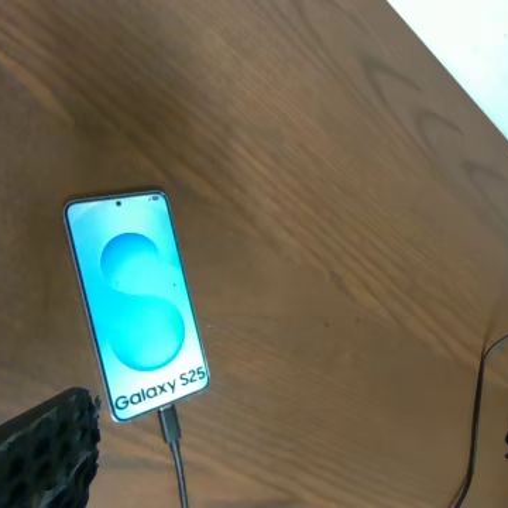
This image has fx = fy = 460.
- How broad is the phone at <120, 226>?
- Maybe 6.7 cm.
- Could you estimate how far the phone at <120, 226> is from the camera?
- Depth: 30.6 cm.
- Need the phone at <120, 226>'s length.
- I'd guess 14.4 cm.
